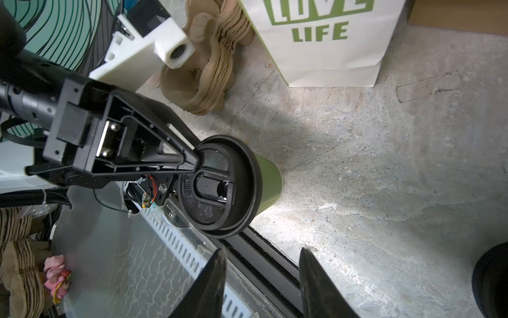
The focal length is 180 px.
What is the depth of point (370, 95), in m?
0.217
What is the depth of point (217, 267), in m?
0.080
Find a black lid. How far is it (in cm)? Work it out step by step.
Position in the image: (219, 197)
Edges: (195, 172), (258, 206)
Size in pixels = sqrt((258 - 195)^2 + (206 - 172)^2) = 72 px
Real size: about 6.3 cm
Distance = focal length * real size / size in pixels = 180 * 6.3 / 72 = 15.8 cm
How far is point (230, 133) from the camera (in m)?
0.302
